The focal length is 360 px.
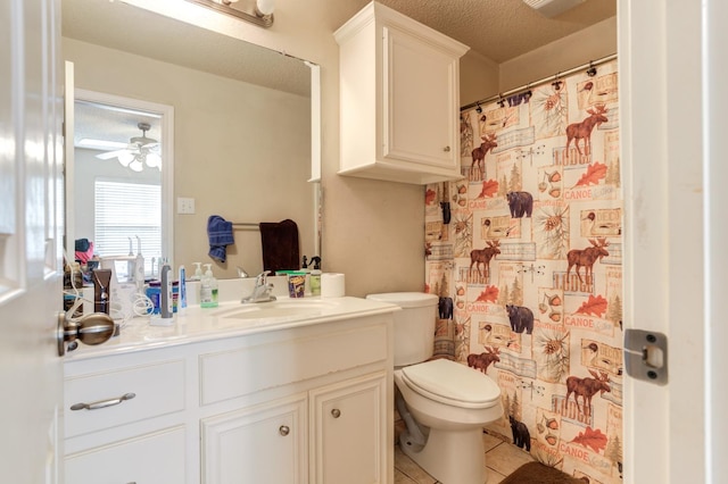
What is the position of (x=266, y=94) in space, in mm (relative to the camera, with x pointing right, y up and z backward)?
(-466, 705, -1727)

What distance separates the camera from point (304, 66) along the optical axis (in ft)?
5.92

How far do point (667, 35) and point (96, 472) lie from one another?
1.40 m

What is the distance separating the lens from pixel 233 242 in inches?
64.3

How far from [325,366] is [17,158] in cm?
114

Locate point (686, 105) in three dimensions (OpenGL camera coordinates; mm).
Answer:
(323, 137, -361)

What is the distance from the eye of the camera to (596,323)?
165 cm

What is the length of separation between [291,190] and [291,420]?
104 cm

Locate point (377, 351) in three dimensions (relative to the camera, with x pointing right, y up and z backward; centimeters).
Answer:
(5, -45, -147)

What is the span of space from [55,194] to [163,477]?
2.88ft

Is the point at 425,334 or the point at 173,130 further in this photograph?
the point at 425,334

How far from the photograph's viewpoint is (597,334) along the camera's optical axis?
5.41ft

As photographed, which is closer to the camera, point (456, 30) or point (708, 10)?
point (708, 10)

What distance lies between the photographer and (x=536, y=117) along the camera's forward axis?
6.12 ft

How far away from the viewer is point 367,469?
144cm

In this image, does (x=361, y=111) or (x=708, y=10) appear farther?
(x=361, y=111)

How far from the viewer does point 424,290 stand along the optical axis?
7.63 ft

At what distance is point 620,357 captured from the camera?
1.56 m

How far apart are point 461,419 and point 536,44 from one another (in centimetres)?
243

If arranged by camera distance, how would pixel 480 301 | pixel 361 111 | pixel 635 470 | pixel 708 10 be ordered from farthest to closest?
pixel 480 301, pixel 361 111, pixel 635 470, pixel 708 10

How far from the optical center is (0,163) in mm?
265

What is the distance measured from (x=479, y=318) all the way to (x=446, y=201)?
732 mm

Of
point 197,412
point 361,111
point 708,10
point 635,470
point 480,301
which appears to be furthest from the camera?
point 480,301
